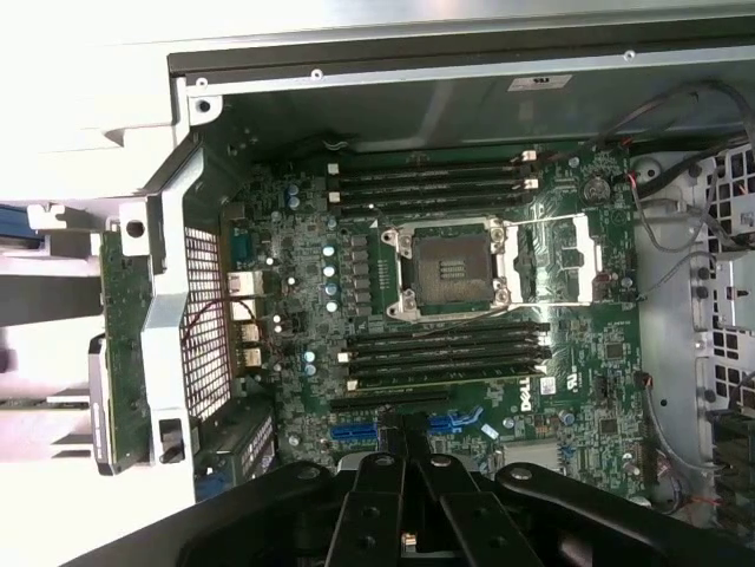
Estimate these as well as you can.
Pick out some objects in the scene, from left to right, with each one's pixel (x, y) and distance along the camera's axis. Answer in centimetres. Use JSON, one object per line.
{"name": "green circuit board", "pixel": [125, 281], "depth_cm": 30.5}
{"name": "blue expansion slot", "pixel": [439, 424], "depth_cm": 35.2}
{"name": "green circuit board", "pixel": [577, 412], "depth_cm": 35.9}
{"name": "gray cable", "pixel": [675, 481], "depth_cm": 36.2}

